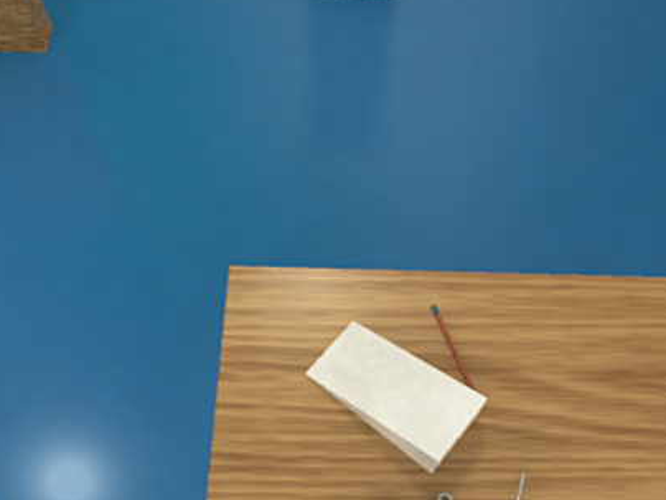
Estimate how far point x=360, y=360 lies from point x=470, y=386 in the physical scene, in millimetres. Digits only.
142

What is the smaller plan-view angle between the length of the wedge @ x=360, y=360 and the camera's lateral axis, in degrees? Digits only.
40

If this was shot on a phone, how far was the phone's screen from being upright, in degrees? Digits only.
60

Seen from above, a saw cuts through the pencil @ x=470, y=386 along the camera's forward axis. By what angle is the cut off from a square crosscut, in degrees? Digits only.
70

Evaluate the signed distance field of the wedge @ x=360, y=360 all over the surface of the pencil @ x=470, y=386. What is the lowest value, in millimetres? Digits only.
12

